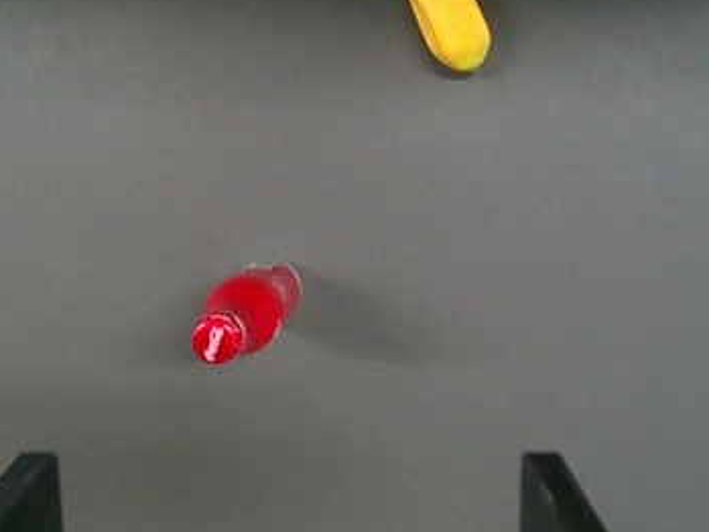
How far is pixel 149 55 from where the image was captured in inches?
24.68

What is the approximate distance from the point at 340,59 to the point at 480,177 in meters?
0.143

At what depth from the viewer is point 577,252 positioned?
629 millimetres

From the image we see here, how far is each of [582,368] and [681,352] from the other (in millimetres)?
76

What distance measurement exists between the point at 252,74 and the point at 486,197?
0.207 m

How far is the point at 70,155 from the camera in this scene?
64.1 centimetres

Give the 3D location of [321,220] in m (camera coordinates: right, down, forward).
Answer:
(-0.026, -0.037, 0.636)

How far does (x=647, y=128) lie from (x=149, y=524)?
50.9 centimetres

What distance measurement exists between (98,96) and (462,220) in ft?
1.005

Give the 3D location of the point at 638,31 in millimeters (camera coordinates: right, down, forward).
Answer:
(215, -178, 604)

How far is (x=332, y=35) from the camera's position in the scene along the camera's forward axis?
0.616m

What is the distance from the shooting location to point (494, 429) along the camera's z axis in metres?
0.654

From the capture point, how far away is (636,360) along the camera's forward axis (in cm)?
64.0

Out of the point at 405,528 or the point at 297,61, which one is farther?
the point at 405,528

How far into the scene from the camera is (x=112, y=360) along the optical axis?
2.174 feet

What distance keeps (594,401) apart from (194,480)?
0.327 meters

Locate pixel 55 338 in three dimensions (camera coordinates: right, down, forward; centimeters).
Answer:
(-24.4, 5.9, 66.3)

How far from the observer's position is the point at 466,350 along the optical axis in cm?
64.5

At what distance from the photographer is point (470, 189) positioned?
627mm
